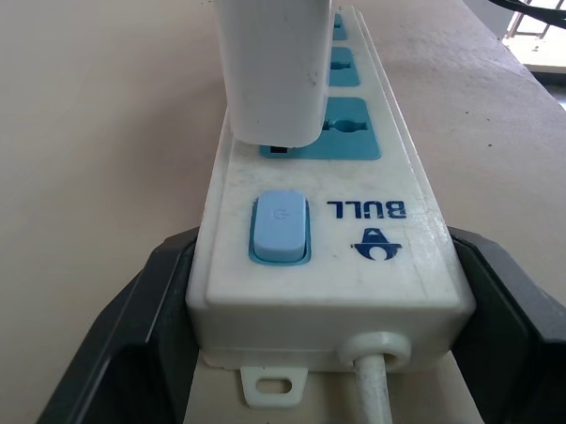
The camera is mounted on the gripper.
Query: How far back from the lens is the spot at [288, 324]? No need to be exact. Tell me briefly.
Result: Looks like 76 millimetres.
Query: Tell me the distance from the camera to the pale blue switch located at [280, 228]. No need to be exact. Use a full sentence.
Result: The pale blue switch located at [280, 228] sits about 79 millimetres away.
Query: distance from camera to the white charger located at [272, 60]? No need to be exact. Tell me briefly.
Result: 75 millimetres or so.
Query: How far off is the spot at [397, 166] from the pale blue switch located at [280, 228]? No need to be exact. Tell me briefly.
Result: About 40 millimetres apart.
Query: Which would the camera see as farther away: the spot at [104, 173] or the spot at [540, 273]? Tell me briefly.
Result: Farther: the spot at [104, 173]
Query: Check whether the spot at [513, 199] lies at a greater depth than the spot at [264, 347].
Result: Yep.
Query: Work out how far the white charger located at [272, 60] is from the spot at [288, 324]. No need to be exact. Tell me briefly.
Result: It comes to 54 millimetres.
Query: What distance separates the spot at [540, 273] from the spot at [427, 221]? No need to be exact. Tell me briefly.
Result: 60 millimetres
